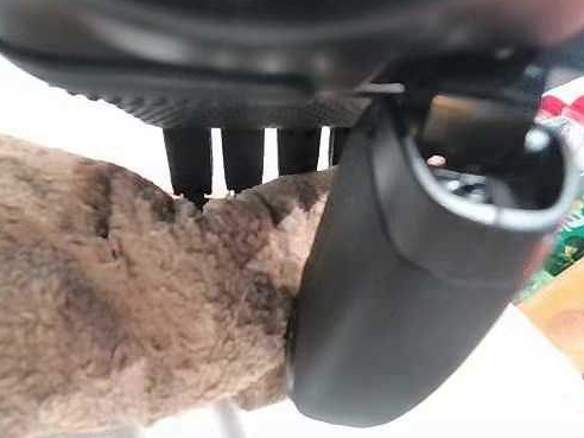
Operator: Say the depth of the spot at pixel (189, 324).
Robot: About 8.2 centimeters.
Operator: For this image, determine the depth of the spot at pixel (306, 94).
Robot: About 6.4 centimeters.
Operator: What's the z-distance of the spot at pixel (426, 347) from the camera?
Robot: About 7.7 centimeters.
